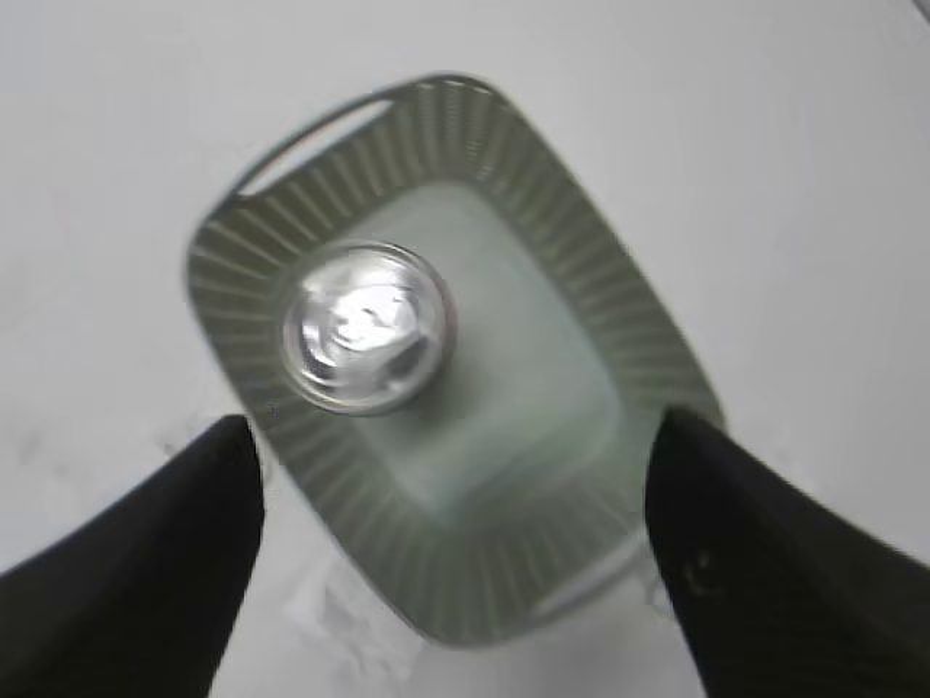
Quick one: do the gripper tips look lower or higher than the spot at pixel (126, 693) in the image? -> higher
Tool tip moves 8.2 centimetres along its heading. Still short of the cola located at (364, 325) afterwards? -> yes
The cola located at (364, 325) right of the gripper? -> no
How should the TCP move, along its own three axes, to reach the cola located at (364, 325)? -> left 2.9 centimetres; down 2.1 centimetres; forward 10.6 centimetres
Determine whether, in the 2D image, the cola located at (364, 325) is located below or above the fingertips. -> above
